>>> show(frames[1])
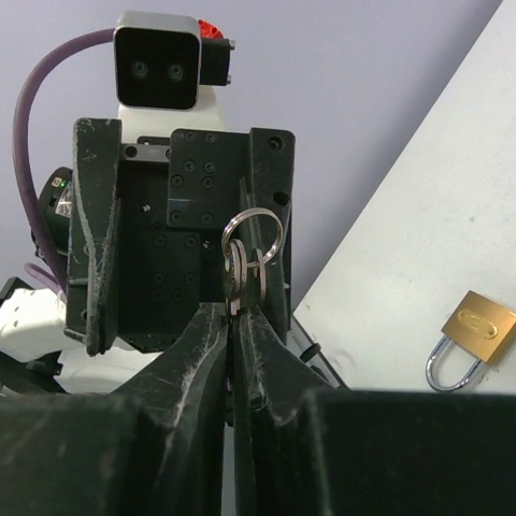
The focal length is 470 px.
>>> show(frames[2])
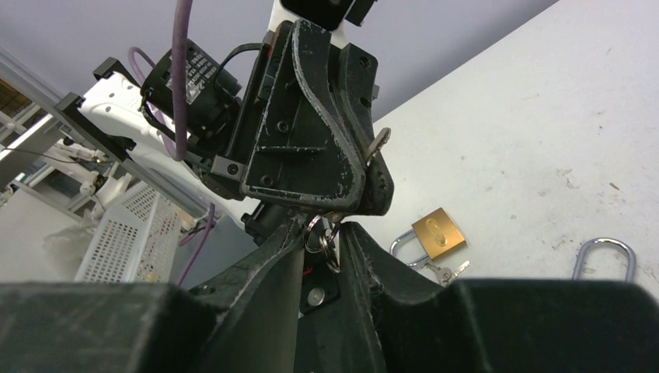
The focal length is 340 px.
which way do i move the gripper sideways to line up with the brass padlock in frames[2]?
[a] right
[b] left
a
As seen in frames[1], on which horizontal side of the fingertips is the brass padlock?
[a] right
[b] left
a
